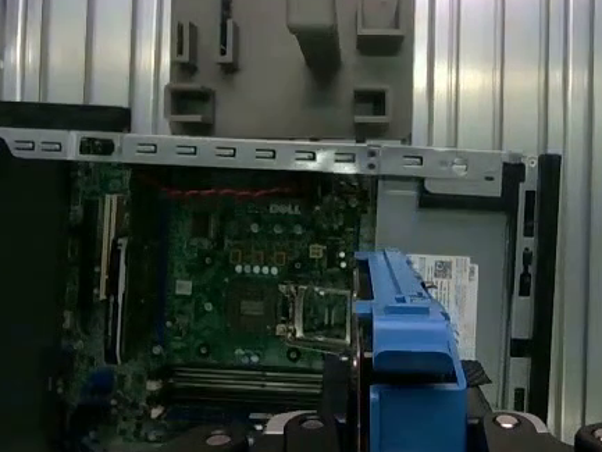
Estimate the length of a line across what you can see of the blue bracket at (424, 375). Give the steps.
Actual size ≈ 2.0 cm
Edge pixels: (375, 380), (463, 372)
Size in pixels = √((463 - 375)² + (380 - 372)²) = 88 px
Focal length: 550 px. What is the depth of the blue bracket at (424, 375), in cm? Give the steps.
Distance = focal length × actual size / size in pixels = 550 × 2.0 / 88 = 12.5 cm
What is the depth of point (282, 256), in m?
0.450
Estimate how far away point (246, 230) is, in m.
0.459
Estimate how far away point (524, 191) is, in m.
0.313
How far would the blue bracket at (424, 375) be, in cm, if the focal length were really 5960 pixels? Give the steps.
Distance = focal length × actual size / size in pixels = 5960 × 2.0 / 88 = 135.5 cm
